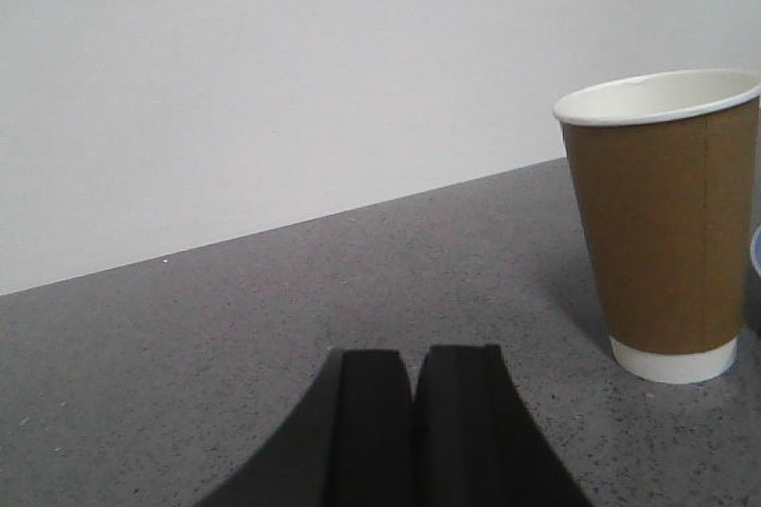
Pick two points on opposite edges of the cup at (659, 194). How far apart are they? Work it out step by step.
Actual span: about 15.0 cm
Opposite edges: (659, 74), (659, 381)
Apparent span = 381 - 74 = 307 px
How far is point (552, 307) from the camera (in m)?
0.402
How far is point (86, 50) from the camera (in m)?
0.594
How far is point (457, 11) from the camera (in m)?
0.643
